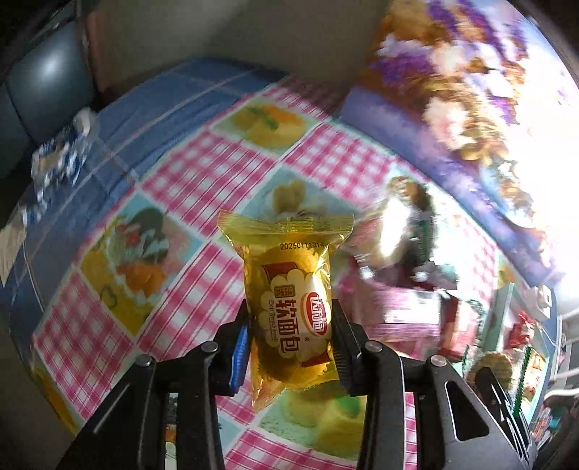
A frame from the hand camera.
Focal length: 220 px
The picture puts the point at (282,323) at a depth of ninety-four millimetres.
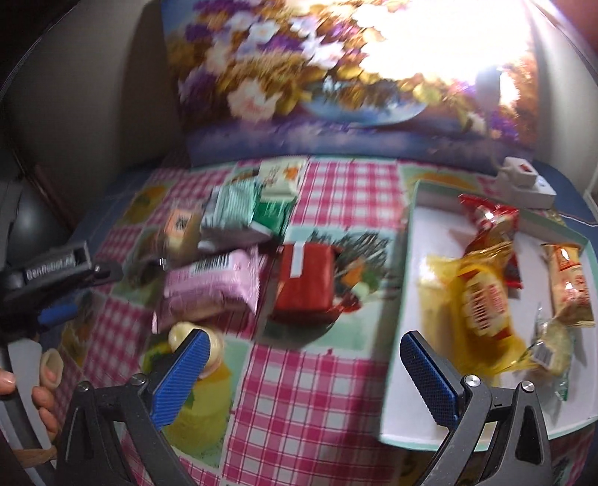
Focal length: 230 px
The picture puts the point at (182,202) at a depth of two hundred thirty millimetres.
